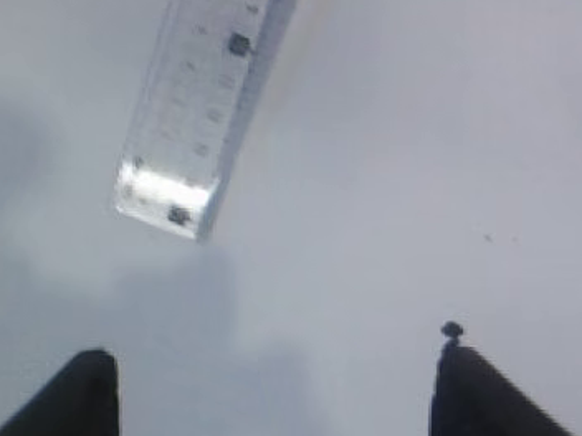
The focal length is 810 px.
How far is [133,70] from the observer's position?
223 mm

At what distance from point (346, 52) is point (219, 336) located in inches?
3.46

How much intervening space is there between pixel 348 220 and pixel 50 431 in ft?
0.476

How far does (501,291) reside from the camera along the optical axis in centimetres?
23.2

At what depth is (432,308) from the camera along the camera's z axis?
23.2 cm

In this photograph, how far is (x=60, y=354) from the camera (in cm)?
23.5

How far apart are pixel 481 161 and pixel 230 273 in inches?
3.02

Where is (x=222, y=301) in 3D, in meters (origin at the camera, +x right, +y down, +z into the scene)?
(-0.020, 0.024, 0.232)

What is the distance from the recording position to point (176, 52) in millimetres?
222

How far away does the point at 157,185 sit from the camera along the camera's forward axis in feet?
0.746

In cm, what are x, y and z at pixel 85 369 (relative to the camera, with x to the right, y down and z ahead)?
(-2.8, 2.0, 11.0)

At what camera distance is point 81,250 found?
230mm

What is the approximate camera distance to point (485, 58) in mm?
222

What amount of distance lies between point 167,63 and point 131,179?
34mm
